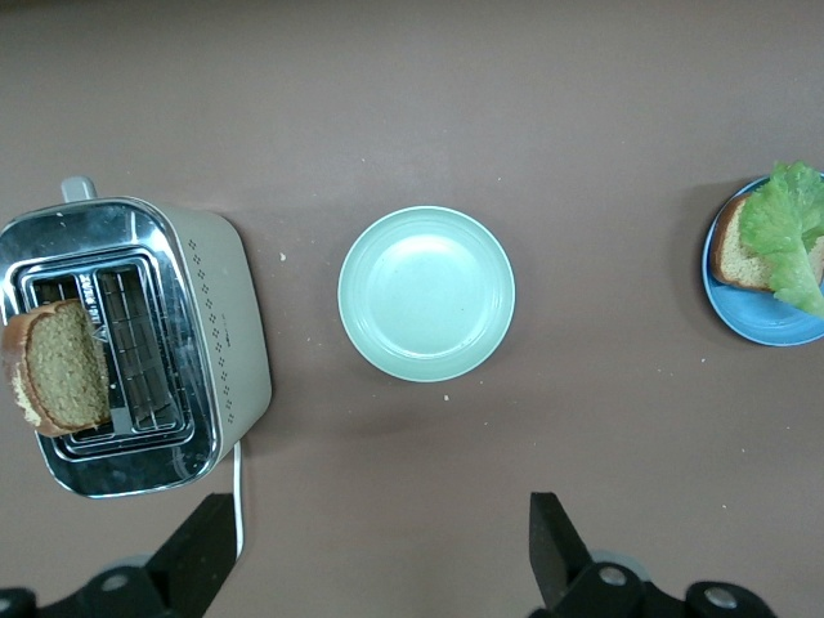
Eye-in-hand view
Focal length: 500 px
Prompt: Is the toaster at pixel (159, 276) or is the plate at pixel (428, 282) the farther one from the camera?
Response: the plate

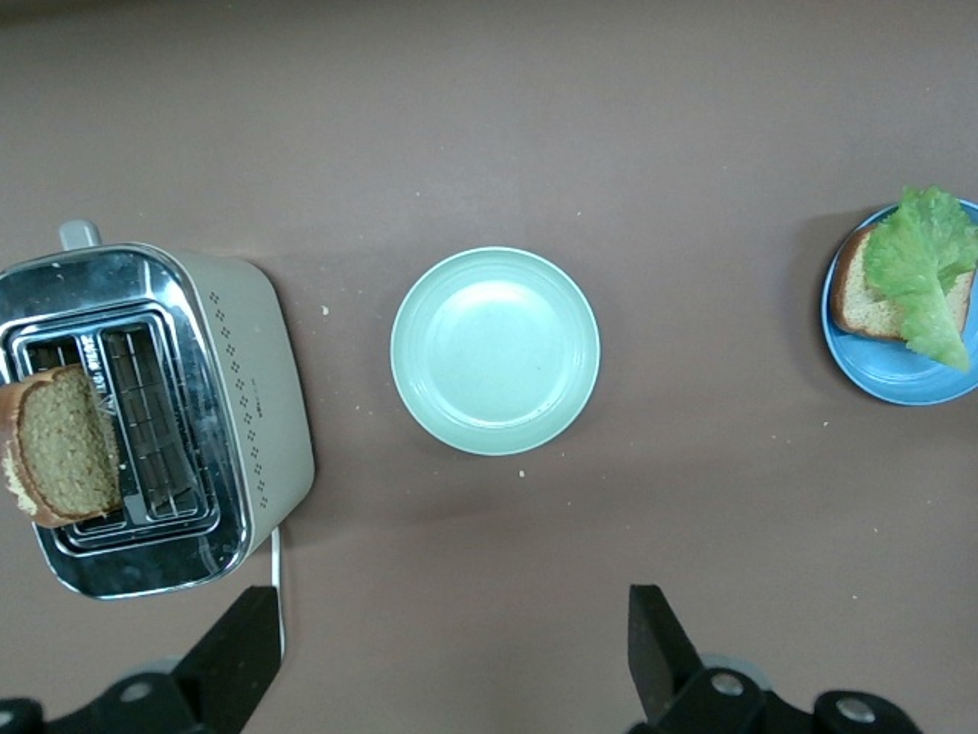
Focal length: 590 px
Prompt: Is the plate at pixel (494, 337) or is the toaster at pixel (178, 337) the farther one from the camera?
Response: the plate

